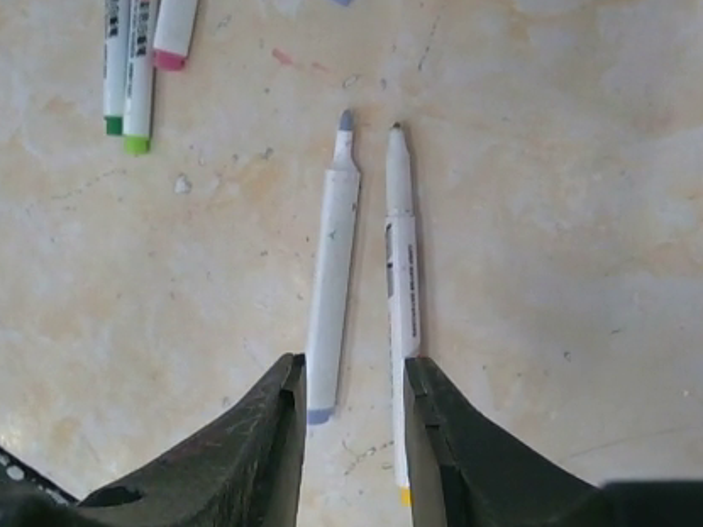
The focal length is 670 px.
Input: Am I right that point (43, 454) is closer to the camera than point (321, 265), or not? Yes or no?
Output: No.
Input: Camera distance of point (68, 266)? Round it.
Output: 31 cm.
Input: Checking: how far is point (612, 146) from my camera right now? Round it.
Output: 19 cm.
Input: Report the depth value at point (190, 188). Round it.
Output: 27 cm.
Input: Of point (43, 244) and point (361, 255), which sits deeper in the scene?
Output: Point (43, 244).
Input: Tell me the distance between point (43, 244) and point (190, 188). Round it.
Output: 10 cm.
